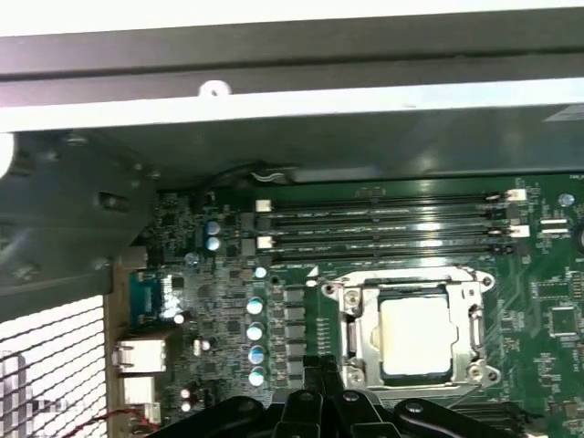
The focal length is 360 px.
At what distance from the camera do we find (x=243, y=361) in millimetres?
213

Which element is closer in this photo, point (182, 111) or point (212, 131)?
point (182, 111)

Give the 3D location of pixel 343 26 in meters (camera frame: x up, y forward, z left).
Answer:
(0.038, 0.068, -0.010)

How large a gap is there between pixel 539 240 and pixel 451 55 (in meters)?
0.194

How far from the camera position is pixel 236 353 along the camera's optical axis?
21.5cm

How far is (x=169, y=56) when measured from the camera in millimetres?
69

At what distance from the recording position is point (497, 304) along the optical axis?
214 mm

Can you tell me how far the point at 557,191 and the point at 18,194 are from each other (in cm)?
26.4

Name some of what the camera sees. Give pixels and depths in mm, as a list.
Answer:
- cpu cover [411,278]: 213 mm

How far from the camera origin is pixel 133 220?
0.160 metres

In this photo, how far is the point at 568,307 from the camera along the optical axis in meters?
0.214

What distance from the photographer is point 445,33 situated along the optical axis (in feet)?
0.224

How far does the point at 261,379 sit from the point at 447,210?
0.147 metres

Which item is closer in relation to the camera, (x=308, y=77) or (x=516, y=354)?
(x=308, y=77)

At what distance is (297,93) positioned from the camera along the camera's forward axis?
70 mm

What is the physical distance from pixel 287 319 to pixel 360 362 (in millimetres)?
49

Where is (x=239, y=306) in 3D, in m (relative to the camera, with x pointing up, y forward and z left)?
(-0.049, 0.216, 0.031)

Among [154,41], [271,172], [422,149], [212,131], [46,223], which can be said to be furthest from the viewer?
[271,172]
